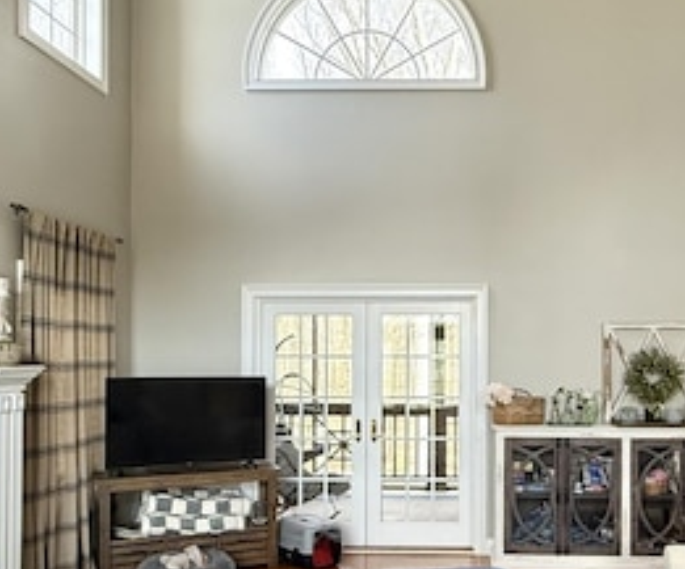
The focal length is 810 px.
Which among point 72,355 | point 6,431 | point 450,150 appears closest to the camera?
point 6,431

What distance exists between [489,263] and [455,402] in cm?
105

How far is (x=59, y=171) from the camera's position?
4.98 m

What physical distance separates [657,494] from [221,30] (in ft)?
14.8

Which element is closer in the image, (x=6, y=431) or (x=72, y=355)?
(x=6, y=431)

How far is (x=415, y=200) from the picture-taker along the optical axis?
19.5 feet

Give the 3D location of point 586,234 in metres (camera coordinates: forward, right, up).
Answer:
(5.87, 1.78, 0.34)

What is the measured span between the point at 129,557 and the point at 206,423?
0.98 metres

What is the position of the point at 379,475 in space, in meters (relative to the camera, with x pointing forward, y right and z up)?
(5.89, 0.28, -1.43)

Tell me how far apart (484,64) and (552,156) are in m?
0.82

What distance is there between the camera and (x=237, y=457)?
18.1ft

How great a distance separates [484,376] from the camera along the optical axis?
5.80 meters

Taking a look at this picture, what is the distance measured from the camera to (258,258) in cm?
597

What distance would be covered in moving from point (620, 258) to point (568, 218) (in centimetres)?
48

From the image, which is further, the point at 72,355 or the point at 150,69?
the point at 150,69

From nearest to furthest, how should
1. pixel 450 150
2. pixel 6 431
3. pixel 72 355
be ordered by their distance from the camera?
pixel 6 431 < pixel 72 355 < pixel 450 150

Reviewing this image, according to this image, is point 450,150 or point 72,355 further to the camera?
point 450,150

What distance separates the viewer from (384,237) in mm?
5923

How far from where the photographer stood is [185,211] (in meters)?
6.04

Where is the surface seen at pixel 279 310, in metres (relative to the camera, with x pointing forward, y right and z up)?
(6.00, -0.45, -0.21)

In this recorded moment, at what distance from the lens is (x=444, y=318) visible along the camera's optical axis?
5.95 m

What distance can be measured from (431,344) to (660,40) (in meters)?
2.73

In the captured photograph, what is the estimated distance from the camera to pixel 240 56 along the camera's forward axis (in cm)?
609
